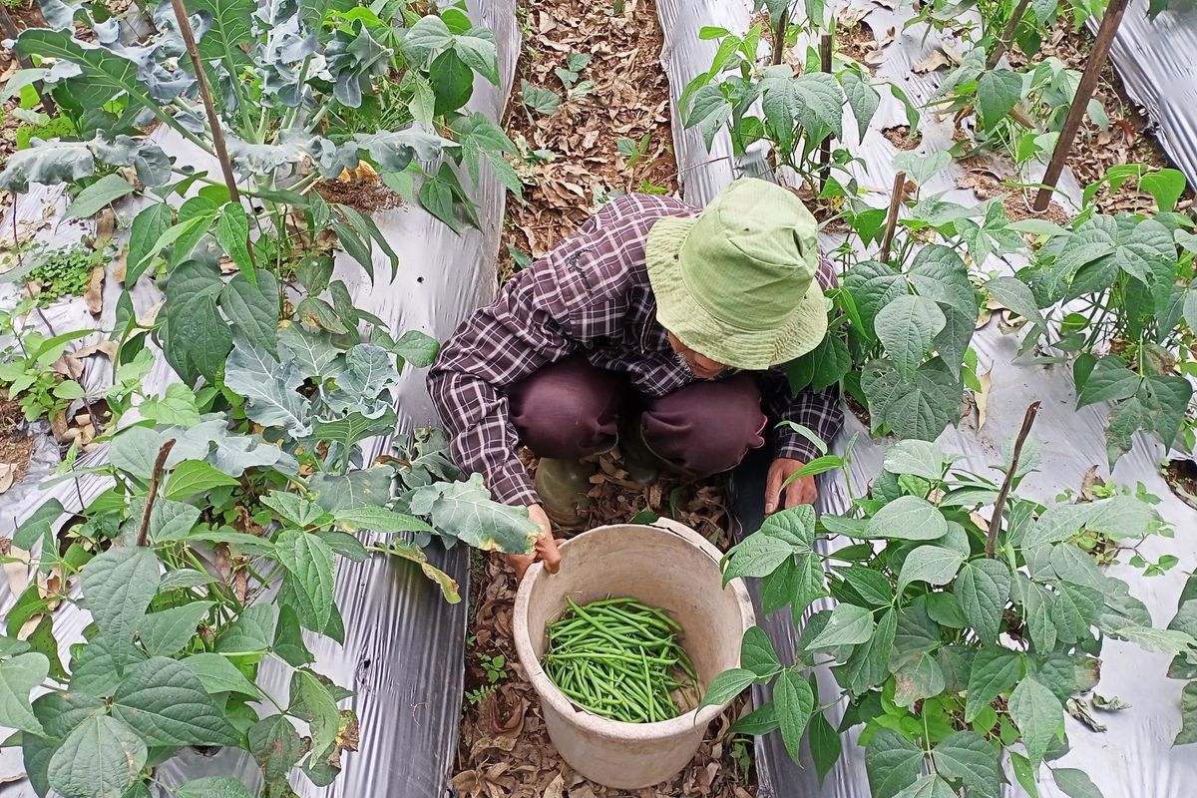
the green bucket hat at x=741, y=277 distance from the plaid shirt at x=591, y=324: 0.37 m.
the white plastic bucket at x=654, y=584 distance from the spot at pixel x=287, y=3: 1.24 m.
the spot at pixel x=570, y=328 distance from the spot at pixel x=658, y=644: 0.65 m.
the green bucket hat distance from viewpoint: 1.73 m.
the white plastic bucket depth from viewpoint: 2.18 m.
